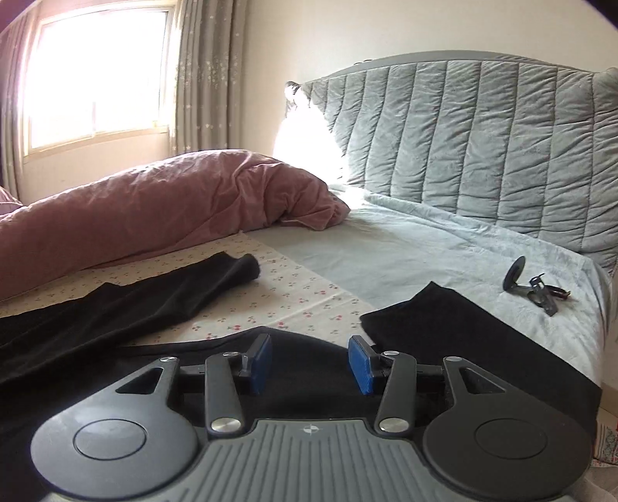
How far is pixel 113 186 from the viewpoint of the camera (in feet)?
1.594

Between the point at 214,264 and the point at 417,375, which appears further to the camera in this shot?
the point at 214,264

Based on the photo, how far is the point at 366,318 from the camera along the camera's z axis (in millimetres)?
319

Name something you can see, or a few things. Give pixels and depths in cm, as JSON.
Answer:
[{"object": "cherry-print bed sheet", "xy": [305, 301], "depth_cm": 40.2}]

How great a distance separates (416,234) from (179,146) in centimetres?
191.5

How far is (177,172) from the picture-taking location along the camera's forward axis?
59.4 centimetres

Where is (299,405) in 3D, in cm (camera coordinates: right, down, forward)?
(-1.3, 10.7, 21.2)

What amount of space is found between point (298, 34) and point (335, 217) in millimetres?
1507

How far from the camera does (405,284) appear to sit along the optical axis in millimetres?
459

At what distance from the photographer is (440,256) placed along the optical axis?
0.580 metres

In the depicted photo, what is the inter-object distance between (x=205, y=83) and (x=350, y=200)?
1.760m

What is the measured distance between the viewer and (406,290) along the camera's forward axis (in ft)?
1.445

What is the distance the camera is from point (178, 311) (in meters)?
0.338

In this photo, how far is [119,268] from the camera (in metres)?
0.479

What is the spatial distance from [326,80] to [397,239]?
38.22 inches

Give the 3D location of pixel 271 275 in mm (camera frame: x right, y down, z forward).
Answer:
(-73, 8, 475)

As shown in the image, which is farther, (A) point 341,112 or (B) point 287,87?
(B) point 287,87

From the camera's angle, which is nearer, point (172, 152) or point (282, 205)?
point (282, 205)
